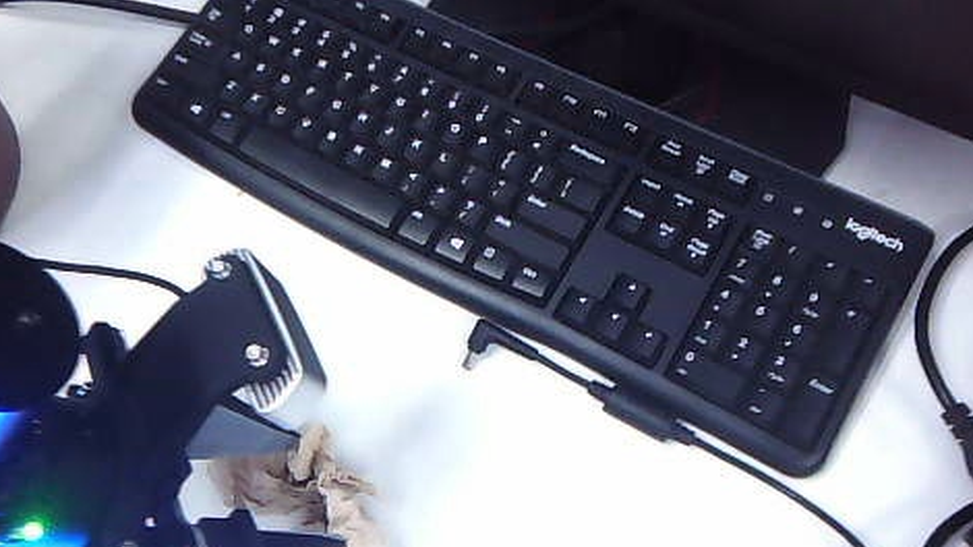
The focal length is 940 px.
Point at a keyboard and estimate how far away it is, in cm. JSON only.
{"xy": [727, 284], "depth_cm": 49.3}
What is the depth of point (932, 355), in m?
0.48
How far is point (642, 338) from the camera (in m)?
0.49
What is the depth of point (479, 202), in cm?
53.1
